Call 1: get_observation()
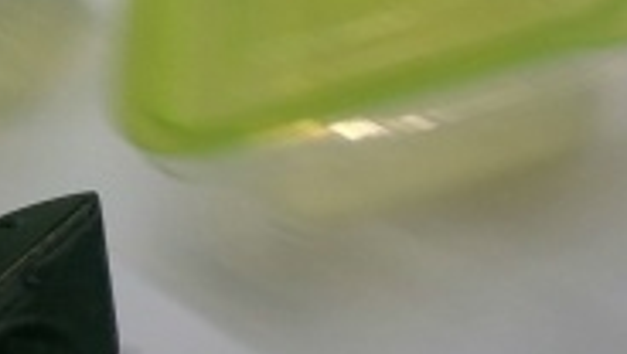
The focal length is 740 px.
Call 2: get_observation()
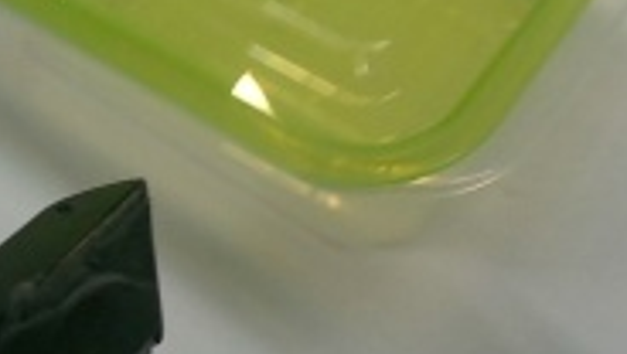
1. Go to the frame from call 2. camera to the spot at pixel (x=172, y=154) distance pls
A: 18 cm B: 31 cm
A
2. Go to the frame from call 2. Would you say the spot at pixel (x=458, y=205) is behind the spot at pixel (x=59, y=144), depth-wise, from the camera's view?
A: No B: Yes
A
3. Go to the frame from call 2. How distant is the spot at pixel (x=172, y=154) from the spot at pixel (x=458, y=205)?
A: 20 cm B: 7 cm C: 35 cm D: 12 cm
B
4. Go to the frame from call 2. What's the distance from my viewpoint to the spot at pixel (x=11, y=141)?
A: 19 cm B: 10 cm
A
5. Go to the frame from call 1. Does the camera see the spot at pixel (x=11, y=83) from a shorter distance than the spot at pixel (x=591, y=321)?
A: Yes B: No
B
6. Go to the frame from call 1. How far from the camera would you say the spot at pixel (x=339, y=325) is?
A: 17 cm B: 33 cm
A
